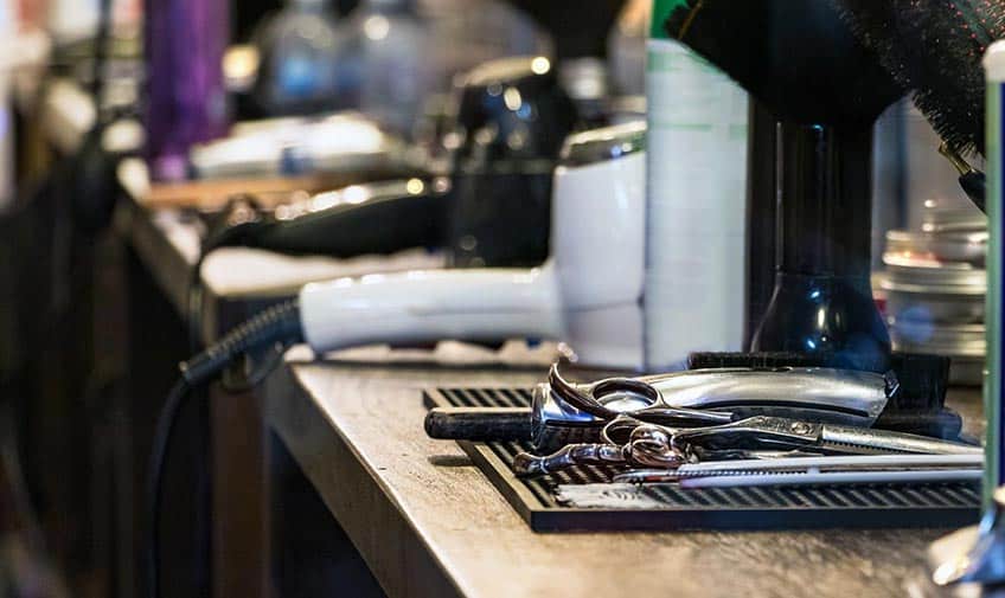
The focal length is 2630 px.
Query: What depth would a depth sensor at the camera report for the black hair dryer at (506, 161) in feet?
Result: The depth is 6.2 ft.
Query: Tell me the distance between the metal tin at (940, 245) and the black hair dryer at (506, 161). In feet, please.
Result: 1.4 ft or so.
Query: Estimate the depth separation of the metal tin at (940, 245) relative to the black rubber mat at (704, 502). In feet, please.
Result: About 1.2 ft further away.
Query: Next: depth of the white hair dryer at (523, 296) minus depth of the spot at pixel (864, 470). In feet, please.
Result: Estimated 1.4 ft.
